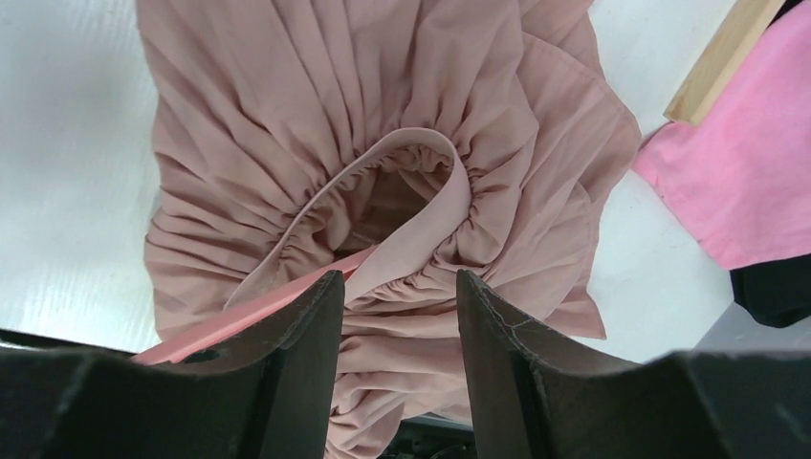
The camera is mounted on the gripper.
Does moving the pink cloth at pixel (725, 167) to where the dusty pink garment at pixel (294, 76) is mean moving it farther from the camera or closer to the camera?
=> Closer.
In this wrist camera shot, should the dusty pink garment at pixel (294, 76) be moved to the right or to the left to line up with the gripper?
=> Right.
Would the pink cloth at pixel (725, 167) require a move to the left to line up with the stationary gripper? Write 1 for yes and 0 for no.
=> 1
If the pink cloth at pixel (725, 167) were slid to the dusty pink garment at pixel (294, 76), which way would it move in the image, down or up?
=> Up.
